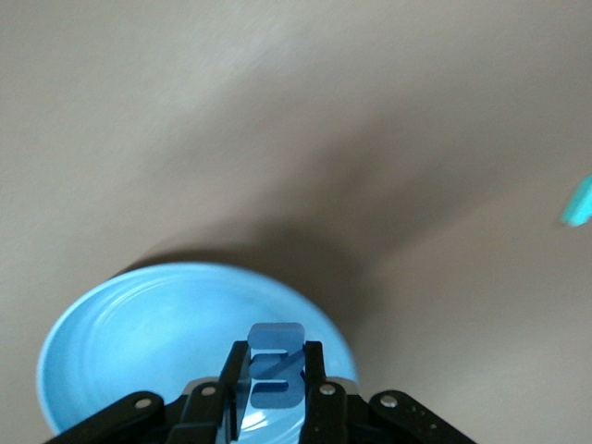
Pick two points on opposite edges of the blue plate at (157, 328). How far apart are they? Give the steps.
True size ≈ 16.7 cm
Edge pixels: (39, 361), (320, 311)
Apparent size = sqrt((320 - 39)^2 + (361 - 311)^2) = 285 px
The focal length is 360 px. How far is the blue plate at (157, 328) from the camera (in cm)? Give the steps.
Distance = focal length * true size / apparent size = 360 * 16.7 / 285 = 21.1 cm
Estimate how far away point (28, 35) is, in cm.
17.5
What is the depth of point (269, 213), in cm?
21.2
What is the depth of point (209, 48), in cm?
18.1
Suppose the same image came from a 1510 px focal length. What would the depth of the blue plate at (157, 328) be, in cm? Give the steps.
Distance = focal length * true size / apparent size = 1510 * 16.7 / 285 = 88.5 cm
